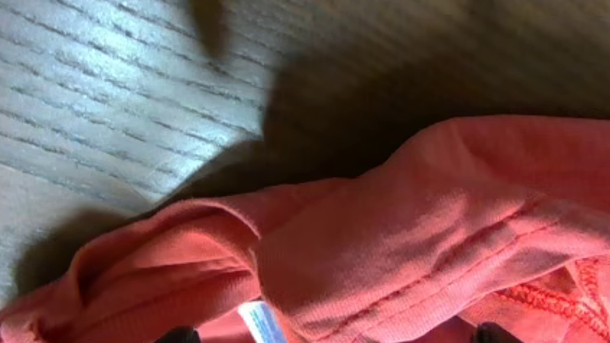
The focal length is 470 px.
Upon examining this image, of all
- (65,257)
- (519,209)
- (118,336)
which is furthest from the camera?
(65,257)

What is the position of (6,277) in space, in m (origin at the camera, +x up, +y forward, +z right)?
(-0.033, 0.152, -0.093)

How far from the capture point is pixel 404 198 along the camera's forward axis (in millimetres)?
106

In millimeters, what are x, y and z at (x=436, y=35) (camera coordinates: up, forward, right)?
(35, 120, 34)

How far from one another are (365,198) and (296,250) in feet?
0.068

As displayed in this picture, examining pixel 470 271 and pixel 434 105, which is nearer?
pixel 470 271

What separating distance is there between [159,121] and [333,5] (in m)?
0.054

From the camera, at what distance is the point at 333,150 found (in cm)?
13.7

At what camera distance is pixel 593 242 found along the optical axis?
0.101m

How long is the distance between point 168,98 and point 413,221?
0.069 m

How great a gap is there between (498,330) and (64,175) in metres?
0.116

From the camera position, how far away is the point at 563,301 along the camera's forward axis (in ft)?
0.468

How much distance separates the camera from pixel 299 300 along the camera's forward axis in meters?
0.099

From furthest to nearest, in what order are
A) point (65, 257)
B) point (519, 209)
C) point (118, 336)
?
1. point (65, 257)
2. point (118, 336)
3. point (519, 209)

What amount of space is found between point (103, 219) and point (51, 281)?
3.2 cm

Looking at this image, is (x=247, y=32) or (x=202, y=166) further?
(x=202, y=166)

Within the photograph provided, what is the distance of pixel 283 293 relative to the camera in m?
0.100

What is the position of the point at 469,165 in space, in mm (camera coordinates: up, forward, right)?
(2, 116, 42)

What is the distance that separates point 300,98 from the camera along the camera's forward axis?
0.415 feet

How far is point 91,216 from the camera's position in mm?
142

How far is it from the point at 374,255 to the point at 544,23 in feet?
0.257

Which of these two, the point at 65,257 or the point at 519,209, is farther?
the point at 65,257

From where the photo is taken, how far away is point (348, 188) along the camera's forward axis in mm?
121
